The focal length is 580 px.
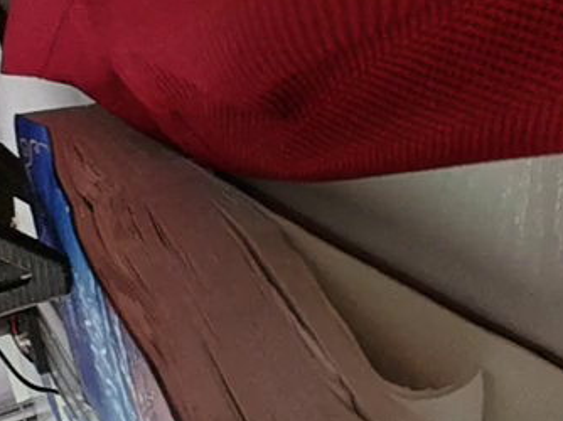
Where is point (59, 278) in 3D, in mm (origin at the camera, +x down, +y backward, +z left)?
(25, -206, 83)

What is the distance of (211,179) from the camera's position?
0.139m

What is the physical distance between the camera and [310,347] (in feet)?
0.316

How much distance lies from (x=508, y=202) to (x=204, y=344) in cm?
5.6

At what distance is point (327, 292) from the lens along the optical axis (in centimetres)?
11.8

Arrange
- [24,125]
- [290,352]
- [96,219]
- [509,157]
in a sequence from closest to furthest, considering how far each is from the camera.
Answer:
[509,157] < [290,352] < [96,219] < [24,125]

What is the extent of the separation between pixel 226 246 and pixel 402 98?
0.053 metres

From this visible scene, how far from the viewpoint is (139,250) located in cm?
12.2

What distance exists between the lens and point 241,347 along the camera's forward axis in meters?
0.097

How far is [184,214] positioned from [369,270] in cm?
4.6

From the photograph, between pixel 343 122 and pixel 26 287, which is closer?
pixel 343 122

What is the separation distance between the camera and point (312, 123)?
9.7cm

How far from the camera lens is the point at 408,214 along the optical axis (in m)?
0.099

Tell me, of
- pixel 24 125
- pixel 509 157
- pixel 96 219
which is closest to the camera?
pixel 509 157

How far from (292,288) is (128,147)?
74 millimetres

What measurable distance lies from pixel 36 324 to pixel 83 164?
0.378m

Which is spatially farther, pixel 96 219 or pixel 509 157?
pixel 96 219

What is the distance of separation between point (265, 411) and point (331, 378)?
12mm

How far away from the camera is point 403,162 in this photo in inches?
3.45

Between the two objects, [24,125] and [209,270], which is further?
[24,125]

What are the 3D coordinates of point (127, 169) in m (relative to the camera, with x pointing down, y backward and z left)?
(-0.011, -0.149, 0.040)

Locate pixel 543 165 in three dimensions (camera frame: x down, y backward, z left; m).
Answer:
(-0.006, -0.075, -0.036)

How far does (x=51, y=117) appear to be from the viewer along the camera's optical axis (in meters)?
0.182
